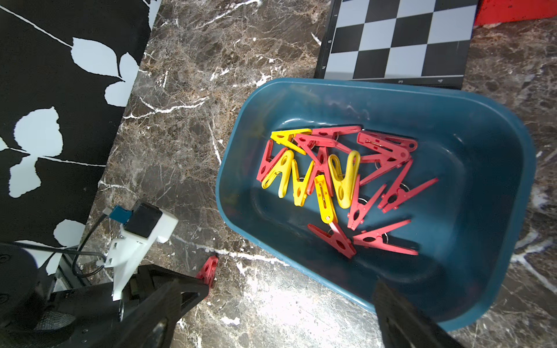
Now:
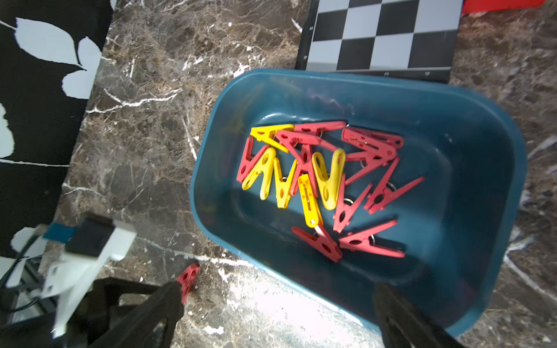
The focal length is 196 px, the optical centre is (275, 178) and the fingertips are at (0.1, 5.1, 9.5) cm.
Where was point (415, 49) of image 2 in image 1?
[429, 58]
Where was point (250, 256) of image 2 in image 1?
[269, 246]
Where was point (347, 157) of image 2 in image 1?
[362, 159]
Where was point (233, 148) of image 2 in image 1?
[254, 150]
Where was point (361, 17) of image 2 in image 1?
[377, 31]
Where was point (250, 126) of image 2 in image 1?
[270, 130]
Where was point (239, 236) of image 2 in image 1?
[259, 230]
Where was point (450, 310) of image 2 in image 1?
[457, 307]
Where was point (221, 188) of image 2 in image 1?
[242, 187]
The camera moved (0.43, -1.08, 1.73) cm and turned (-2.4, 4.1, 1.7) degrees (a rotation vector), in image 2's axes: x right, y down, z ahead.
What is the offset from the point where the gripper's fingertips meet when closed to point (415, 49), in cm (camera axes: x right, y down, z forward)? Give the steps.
In image 1: (429, 58)
Lens distortion: small
Corrected for the turn = (429, 58) rotated by (2.4, -4.1, -1.7) degrees = (408, 49)
Disparity in x = 408 - 415 = -7 px, too small to triangulate
Depth by eye: about 17.7 cm
Right of the camera: about 12.7 cm
Down from the camera: about -10.9 cm
From the fingertips = (right, down, depth) - fingertips = (12.7, -10.9, 17.7) - (0.1, 5.1, 9.5) = (12.6, -16.0, 8.2) cm
Would the fingertips close on that exact spot? no
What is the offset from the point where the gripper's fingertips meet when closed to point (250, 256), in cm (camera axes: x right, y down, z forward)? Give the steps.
In image 1: (269, 246)
Lens distortion: small
Corrected for the turn = (269, 246) rotated by (2.4, -4.1, -1.7) degrees = (257, 238)
Disparity in y = 238 - 256 = -18 px
Pixels from centre = 238 - 178 = 60 px
Depth = (focal length * move down - pixels from centre * move ahead) / disparity = (196 * (-1.08) - 60 * 1.73) / (-18) = (-211.68 - 103.8) / (-18) = -315.48 / (-18) = 17.5 cm
Right of the camera: about -2.2 cm
Down from the camera: about 6.5 cm
From the fingertips = (right, down, depth) - fingertips = (-2.2, 6.5, 17.5) - (0.1, 5.1, 9.5) = (-2.3, 1.4, 8.0) cm
Would the fingertips close on that exact spot? no
